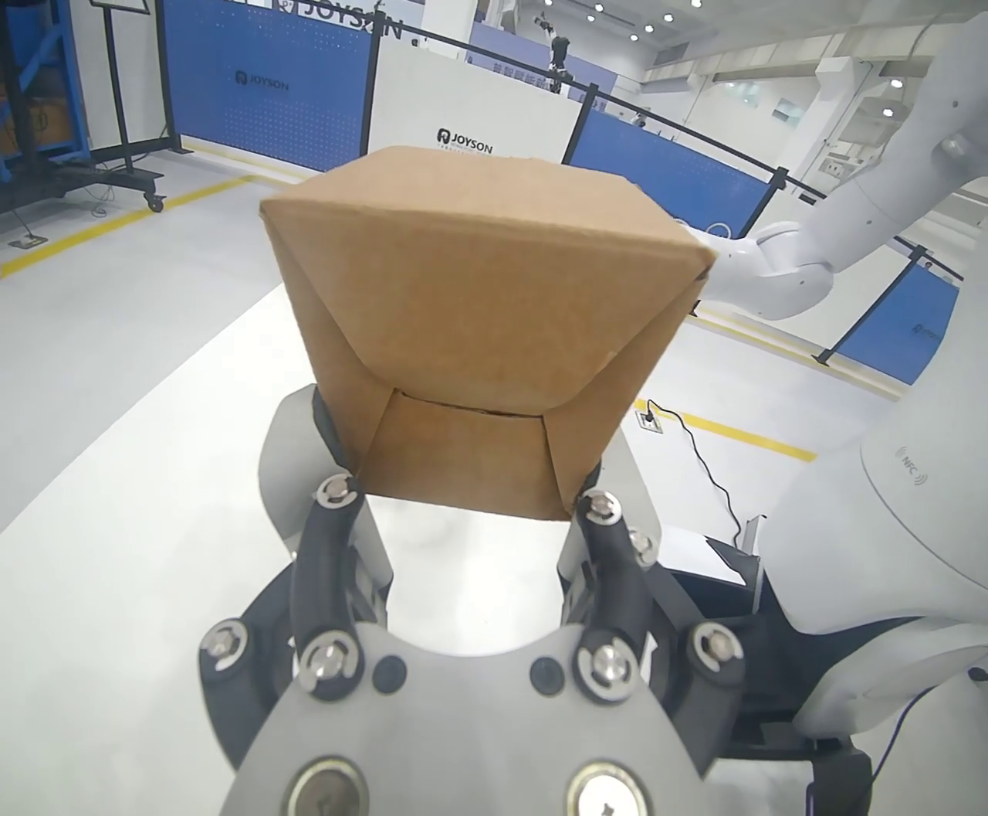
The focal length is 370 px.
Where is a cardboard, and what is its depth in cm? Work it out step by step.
Location: (485, 313)
Endpoints: (291, 302), (659, 357)
Span in the image = √((659 − 291)² + (357 − 302)²) = 372 px
Real span ≈ 7.9 cm
Depth = focal length × real span ÷ span in the image = 370 × 7.9 ÷ 372 = 7.9 cm
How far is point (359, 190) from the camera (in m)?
0.068
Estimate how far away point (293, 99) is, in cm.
249.8
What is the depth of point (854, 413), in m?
2.634
